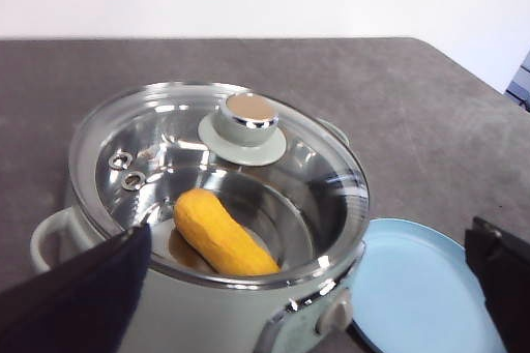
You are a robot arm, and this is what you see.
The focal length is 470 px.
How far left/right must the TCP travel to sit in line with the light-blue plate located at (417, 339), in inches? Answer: right 4 inches
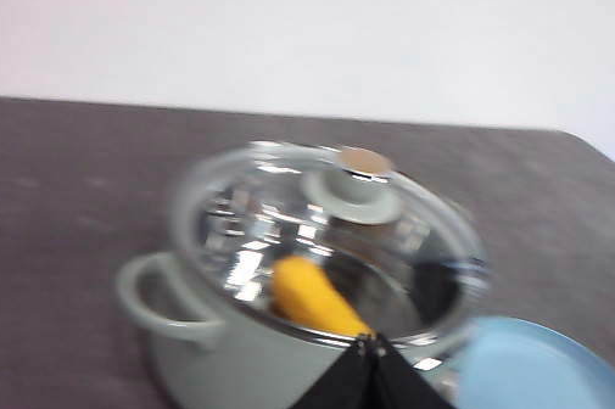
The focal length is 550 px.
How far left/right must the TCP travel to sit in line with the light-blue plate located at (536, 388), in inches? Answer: right 6 inches
